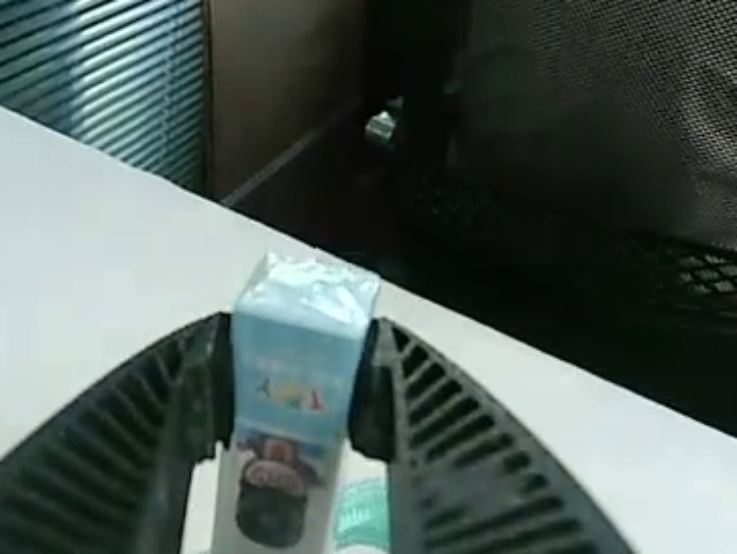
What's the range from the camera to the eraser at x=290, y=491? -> 14.1 centimetres
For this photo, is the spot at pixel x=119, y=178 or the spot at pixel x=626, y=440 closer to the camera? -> the spot at pixel x=626, y=440
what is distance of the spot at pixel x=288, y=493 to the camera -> 14.1 centimetres
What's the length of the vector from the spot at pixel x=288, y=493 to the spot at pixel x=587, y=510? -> 5.6 centimetres
